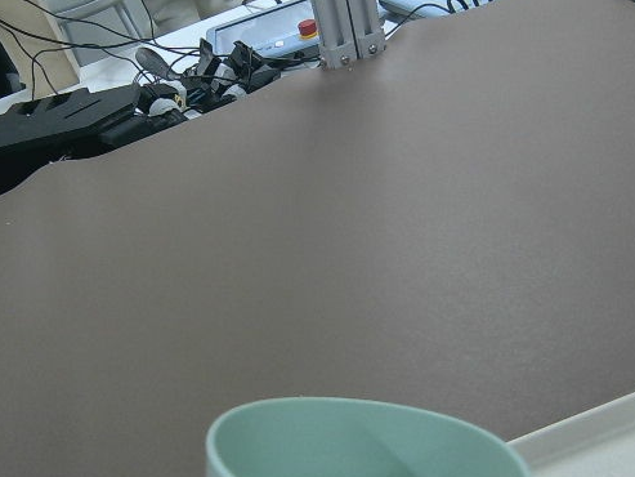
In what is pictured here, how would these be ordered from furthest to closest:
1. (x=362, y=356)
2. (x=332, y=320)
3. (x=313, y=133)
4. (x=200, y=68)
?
1. (x=200, y=68)
2. (x=313, y=133)
3. (x=332, y=320)
4. (x=362, y=356)

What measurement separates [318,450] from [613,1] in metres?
0.624

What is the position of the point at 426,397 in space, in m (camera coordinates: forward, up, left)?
(0.315, -0.084, -0.058)

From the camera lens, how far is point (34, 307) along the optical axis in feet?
1.516

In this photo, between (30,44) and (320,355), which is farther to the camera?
(30,44)

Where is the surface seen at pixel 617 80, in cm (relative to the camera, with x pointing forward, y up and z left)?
(50.8, 13.1, -24.9)

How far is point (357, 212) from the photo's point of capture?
0.455 meters

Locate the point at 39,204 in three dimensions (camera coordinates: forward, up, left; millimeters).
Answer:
(587, 34, 275)

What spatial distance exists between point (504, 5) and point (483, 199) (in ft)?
1.160

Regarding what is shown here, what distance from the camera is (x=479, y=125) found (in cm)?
50.7

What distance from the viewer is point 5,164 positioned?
0.654 metres

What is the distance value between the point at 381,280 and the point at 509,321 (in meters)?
0.086

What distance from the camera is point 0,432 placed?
368mm

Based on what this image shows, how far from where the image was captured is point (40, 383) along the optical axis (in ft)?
1.291

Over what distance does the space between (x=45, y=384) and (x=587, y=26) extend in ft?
1.887

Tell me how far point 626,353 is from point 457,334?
85 mm

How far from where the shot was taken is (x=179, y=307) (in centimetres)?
42.0

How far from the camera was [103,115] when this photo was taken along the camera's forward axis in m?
0.666

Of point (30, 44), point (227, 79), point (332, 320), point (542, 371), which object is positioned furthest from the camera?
point (30, 44)

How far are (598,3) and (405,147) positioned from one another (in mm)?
297

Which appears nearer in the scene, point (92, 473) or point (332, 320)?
point (92, 473)

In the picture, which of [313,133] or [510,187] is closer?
[510,187]

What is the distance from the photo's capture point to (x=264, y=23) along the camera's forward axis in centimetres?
107.2
